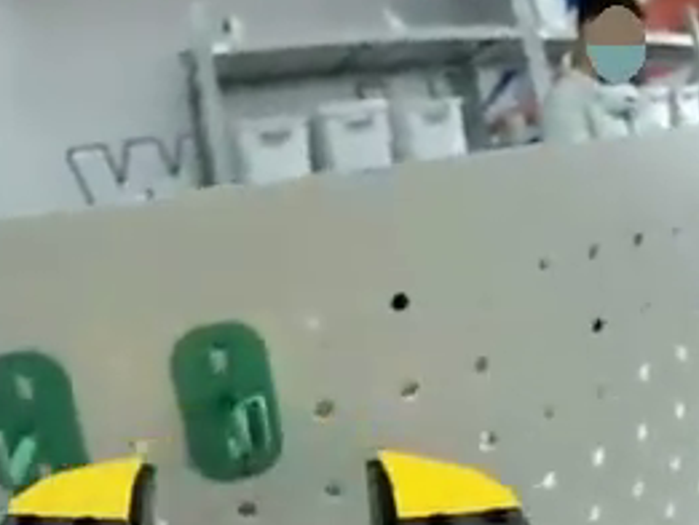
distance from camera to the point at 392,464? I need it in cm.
I'd estimate 10 cm.
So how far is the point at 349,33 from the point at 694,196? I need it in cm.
Around 215 cm.
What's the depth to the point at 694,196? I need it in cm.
The point at 694,196 sits about 21 cm away.
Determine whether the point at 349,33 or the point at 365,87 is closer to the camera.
The point at 349,33 is nearer.
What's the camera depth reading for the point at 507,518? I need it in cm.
Roughly 8 cm.
